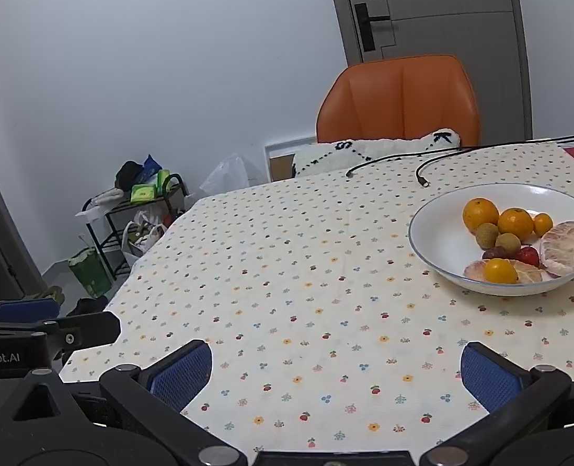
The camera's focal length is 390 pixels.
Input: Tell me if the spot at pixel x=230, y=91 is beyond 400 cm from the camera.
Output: Nope
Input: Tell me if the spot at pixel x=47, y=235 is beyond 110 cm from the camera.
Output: Yep
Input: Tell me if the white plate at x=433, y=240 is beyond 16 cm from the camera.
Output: Yep
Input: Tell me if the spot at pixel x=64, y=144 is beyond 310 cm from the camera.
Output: Nope
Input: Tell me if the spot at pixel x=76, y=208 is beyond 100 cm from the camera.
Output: Yep
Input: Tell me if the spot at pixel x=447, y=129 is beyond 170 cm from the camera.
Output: Nope
